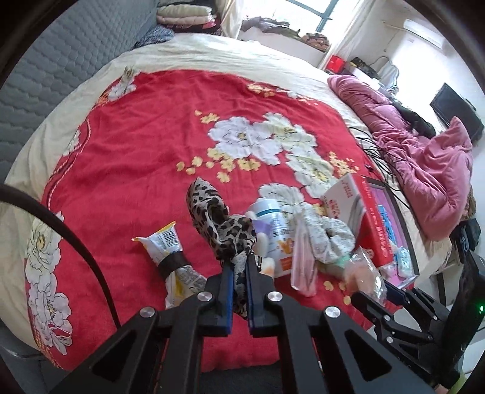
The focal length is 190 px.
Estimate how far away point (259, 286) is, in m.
0.087
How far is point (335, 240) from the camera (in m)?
0.264
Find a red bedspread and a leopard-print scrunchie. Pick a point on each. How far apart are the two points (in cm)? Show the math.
Red bedspread: pixel (120, 181), depth ~ 25.2 cm
Leopard-print scrunchie: pixel (231, 235), depth ~ 11.6 cm
Offset across the image ~ 19.8 cm
Depth offset = 25.2 - 11.6 = 13.6 cm
Total distance = sqrt(offset across the image**2 + depth offset**2) = sqrt(19.8**2 + 13.6**2) = 24.0 cm
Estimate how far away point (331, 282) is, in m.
0.268
